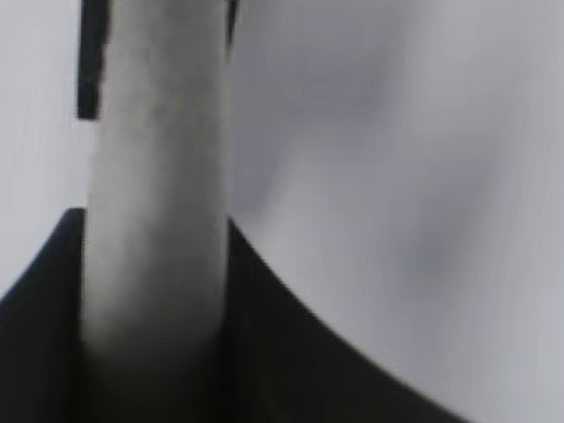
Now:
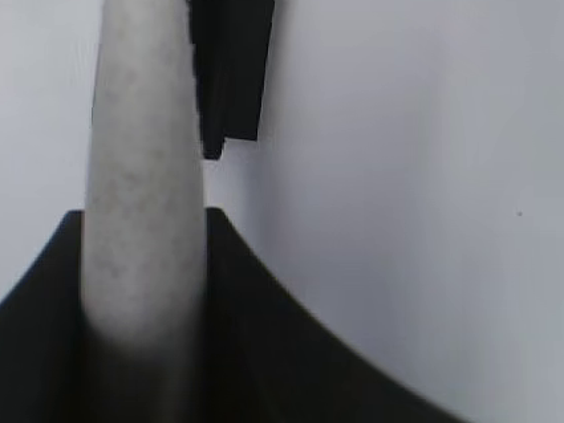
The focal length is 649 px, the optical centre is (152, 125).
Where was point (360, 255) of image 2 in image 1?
[391, 147]
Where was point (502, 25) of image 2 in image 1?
out of view
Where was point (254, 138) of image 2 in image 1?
out of view
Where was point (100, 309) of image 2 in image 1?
moved
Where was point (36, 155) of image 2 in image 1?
out of view
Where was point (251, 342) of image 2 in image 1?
on the gripper
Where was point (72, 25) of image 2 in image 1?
out of view
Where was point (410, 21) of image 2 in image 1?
out of view
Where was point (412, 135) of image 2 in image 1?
out of view
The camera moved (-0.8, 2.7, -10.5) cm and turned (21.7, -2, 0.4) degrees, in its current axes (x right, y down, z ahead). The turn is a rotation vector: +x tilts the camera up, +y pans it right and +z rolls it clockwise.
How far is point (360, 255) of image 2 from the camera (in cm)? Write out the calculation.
Match in image 1: (391, 147)
Lens distortion: small
Without the rotation = (391, 147) rotated by (-21.7, 2, -0.4) degrees = (442, 409)
Shift in y = 409 − 255 = 154 px
Pixels from centre = 409 − 125 = 284 px
Depth = (focal length × move down − pixels from centre × move ahead) ÷ shift = (649 × 2.7 − 284 × (-10.5)) ÷ 154 = (1752.3 − (-2982)) ÷ 154 = 4734.3 ÷ 154 = 30.7 cm
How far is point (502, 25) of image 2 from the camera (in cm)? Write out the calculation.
Match in image 1: out of view, so can't triangulate
Depth ≈ 29.8 cm
